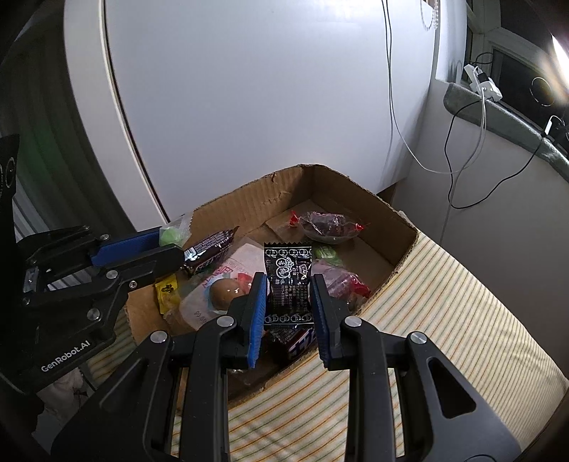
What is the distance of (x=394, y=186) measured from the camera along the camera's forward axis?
2.094ft

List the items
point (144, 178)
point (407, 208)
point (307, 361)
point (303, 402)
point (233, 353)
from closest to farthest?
point (233, 353) < point (303, 402) < point (307, 361) < point (144, 178) < point (407, 208)

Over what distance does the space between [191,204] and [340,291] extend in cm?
20.2

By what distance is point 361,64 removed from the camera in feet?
0.84

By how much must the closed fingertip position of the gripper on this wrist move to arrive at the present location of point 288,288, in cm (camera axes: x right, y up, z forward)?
(0.0, 0.0, -0.8)

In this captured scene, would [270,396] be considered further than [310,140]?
No

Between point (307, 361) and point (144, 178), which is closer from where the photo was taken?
point (307, 361)

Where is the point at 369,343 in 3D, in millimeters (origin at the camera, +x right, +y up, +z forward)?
(29, -42, 65)

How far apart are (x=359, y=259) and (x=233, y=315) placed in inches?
7.32

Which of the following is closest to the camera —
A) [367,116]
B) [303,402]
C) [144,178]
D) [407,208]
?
[303,402]

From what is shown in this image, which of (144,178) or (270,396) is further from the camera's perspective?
(144,178)

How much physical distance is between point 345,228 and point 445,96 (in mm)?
478

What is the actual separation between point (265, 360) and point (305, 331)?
1.74 inches

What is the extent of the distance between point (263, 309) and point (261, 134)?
0.22m

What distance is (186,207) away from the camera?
9.81 inches

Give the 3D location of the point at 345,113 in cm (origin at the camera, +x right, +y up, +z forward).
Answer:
(9.4, 17.8, 30.7)

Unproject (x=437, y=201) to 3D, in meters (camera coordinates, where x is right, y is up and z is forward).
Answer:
(0.434, 0.067, 0.517)

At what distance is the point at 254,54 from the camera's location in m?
0.18

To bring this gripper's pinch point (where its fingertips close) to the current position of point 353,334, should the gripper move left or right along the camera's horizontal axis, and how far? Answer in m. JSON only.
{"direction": "right", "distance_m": 0.024}

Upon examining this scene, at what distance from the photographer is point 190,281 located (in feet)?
0.59

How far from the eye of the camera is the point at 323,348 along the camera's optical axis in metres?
0.07

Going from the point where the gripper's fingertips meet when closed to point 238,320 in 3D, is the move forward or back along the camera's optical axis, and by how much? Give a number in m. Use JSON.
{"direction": "back", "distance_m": 0.048}

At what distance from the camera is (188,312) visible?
0.522 ft

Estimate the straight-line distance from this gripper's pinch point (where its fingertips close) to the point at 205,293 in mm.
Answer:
81

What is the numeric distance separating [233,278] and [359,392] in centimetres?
13.5

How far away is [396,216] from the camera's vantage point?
204 mm

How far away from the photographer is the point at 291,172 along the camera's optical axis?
268mm
